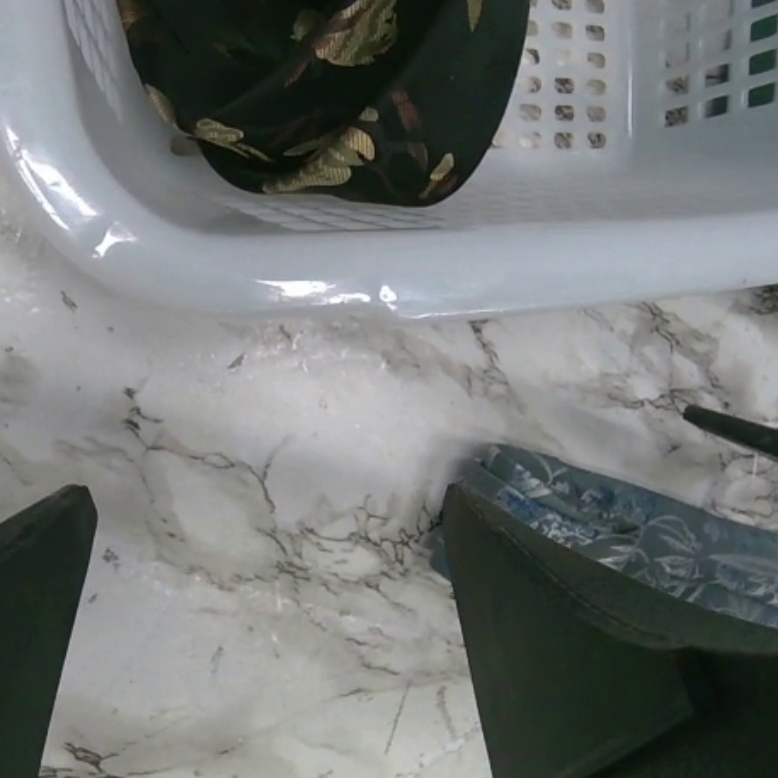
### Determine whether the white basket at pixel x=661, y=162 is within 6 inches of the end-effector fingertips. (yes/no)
No.

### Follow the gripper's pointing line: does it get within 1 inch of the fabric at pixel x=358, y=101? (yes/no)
No.

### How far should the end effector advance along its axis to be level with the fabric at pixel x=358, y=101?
Roughly 3.1 inches.

